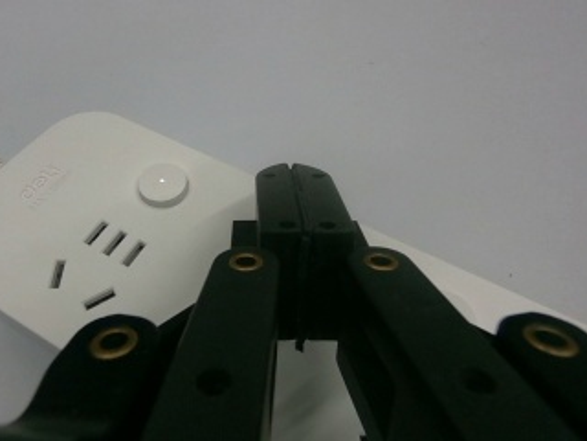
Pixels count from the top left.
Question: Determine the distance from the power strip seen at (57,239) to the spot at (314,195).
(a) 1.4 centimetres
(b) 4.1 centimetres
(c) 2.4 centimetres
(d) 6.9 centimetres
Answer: (d) 6.9 centimetres

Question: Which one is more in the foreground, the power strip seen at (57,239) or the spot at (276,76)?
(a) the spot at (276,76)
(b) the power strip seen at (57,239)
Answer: (b) the power strip seen at (57,239)

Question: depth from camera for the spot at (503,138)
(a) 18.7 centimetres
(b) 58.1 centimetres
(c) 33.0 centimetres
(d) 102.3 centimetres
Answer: (a) 18.7 centimetres

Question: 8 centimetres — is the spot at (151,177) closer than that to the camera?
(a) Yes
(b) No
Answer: (b) No

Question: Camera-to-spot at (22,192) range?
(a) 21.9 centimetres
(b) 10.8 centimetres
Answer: (b) 10.8 centimetres

